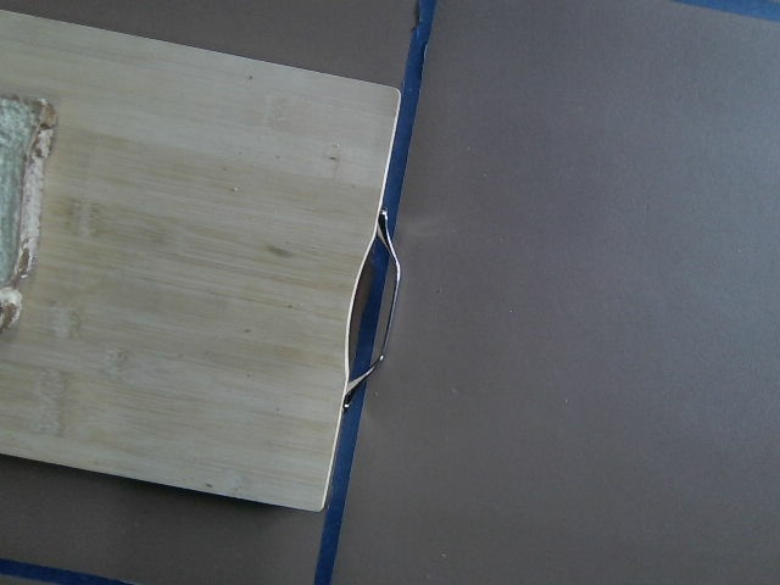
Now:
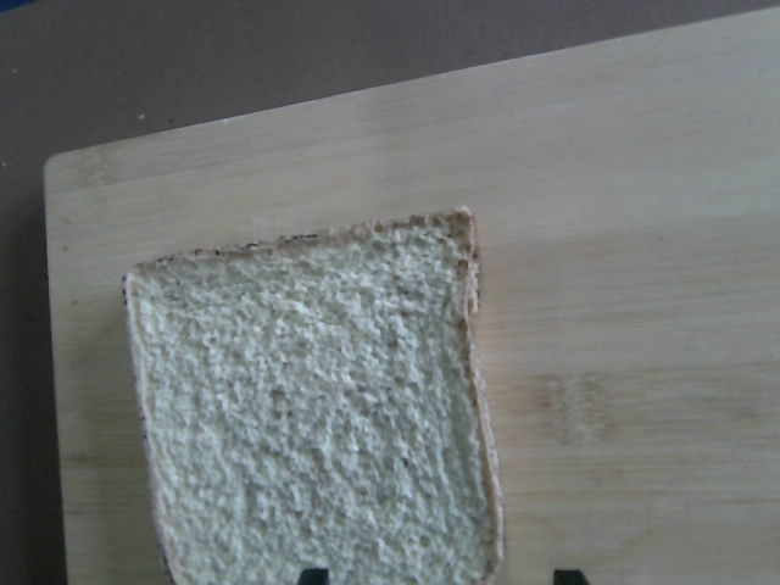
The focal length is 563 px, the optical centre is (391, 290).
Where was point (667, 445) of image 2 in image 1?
[121, 246]
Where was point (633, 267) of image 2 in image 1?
[129, 158]
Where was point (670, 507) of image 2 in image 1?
[115, 275]
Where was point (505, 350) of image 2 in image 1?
[57, 181]
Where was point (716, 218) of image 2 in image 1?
[171, 146]
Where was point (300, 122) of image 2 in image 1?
out of view
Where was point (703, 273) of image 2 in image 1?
[158, 170]
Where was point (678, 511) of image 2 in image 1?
[117, 277]
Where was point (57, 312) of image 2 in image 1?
out of view
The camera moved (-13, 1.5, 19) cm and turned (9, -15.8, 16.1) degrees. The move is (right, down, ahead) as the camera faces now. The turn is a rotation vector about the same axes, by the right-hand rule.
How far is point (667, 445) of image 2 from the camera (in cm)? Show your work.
Match in image 1: (121, 246)
Lens distortion: small
Corrected for the turn = (121, 246) rotated by (-9, 15.8, -16.1) degrees = (301, 384)
Shift in x = 301 - 667 = -366 px
Pixels from centre = 301 - 391 = -90 px
Depth = (focal length * move right - pixels from centre * move ahead) / shift = (563 * (-13) - (-90) * 19) / (-366) = (-7319 - (-1710)) / (-366) = -5609 / (-366) = 15.3 cm
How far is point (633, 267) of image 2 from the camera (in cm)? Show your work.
Match in image 1: (129, 158)
Lens distortion: small
Corrected for the turn = (129, 158) rotated by (-9, 15.8, -16.1) degrees = (290, 304)
Shift in x = 290 - 633 = -343 px
Pixels from centre = 290 - 391 = -101 px
Depth = (focal length * move right - pixels from centre * move ahead) / shift = (563 * (-13) - (-101) * 19) / (-343) = (-7319 - (-1919)) / (-343) = -5400 / (-343) = 15.7 cm
